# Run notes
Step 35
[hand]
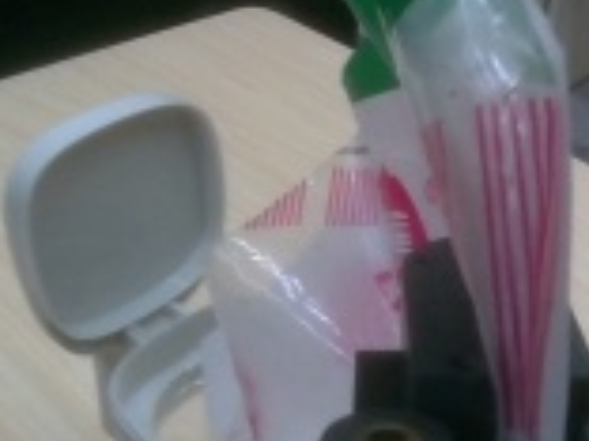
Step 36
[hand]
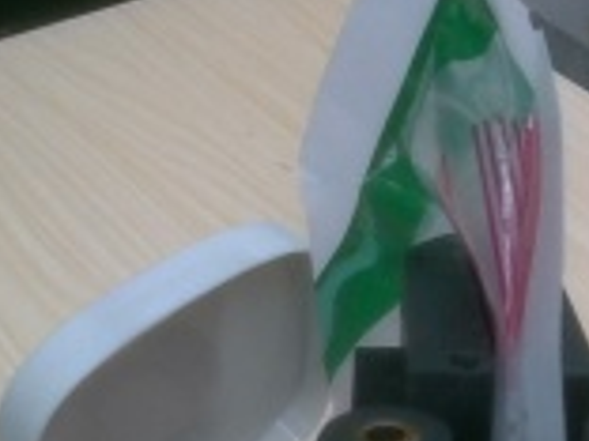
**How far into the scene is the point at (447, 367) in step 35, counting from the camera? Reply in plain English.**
Relative to the camera, the point at (447, 367) in step 35 sits at a depth of 3.1 inches.

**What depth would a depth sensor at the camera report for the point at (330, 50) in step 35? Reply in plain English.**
The distance from the camera to the point at (330, 50) in step 35 comes out to 27.4 inches.

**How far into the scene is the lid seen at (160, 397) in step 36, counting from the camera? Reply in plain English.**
The lid seen at (160, 397) in step 36 lies at roughly 6.2 inches from the camera.

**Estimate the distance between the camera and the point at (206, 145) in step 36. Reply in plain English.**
The estimated depth of the point at (206, 145) in step 36 from the camera is 17.7 inches.

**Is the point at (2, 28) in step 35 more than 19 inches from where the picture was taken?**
Yes.

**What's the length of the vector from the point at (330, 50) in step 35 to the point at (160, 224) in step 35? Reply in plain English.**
distance from the point at (330, 50) in step 35 to the point at (160, 224) in step 35 is roughly 17.4 inches

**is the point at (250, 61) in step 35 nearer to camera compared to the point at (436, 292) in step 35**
No.

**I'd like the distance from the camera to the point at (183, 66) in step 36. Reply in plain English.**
In camera coordinates, the point at (183, 66) in step 36 has a depth of 19.7 inches.

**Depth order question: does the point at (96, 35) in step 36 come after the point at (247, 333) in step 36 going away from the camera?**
Yes.

